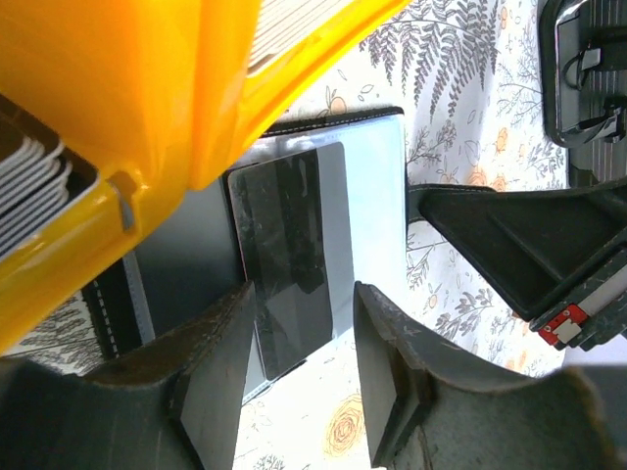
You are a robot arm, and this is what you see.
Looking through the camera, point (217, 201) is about 14.0cm away.
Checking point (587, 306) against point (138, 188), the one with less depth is point (138, 188).
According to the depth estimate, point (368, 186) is 19.5cm from the camera.
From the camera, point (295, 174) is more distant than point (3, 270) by 9.7cm.
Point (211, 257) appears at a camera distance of 14.2cm.
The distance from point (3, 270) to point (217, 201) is 8.0cm.
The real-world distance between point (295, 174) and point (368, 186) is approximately 4.7cm.
